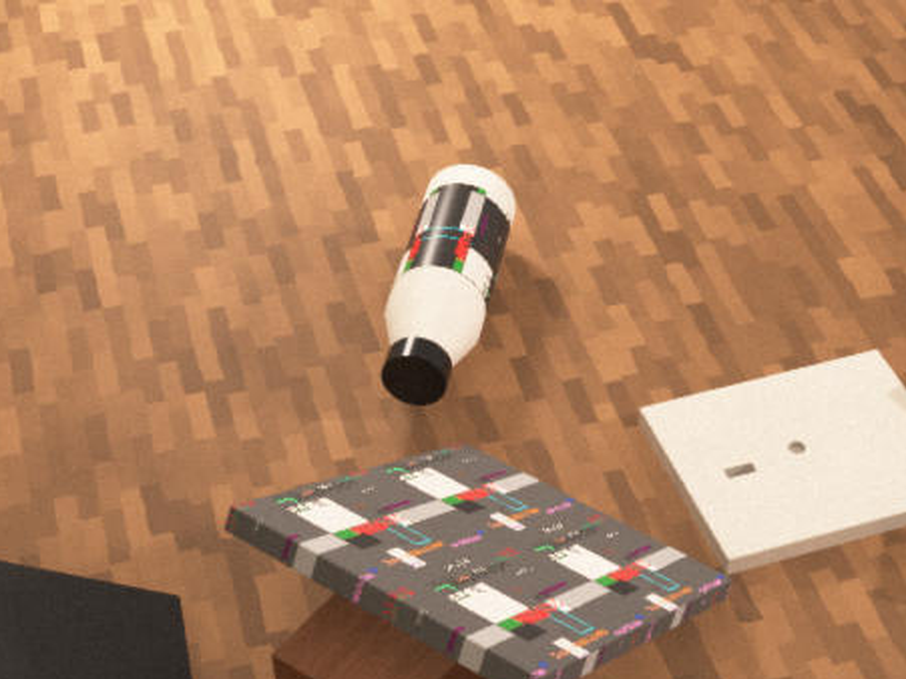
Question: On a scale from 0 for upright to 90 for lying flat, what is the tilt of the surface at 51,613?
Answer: 60°

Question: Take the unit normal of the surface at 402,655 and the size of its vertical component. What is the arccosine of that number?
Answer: 0°

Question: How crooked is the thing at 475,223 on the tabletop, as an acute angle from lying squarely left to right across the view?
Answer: 78°

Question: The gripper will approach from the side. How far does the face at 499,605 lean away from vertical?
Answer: 60°

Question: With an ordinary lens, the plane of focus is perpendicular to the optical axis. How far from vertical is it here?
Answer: 41°

